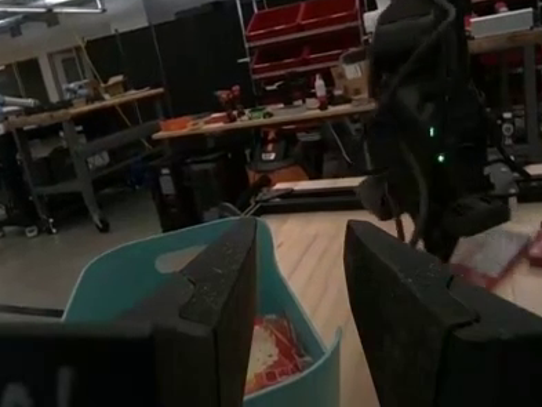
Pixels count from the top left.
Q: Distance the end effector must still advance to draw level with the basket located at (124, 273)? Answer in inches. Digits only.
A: 11.3
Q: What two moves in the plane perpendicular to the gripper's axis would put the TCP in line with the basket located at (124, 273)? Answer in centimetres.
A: left: 15.5, then down: 20.3
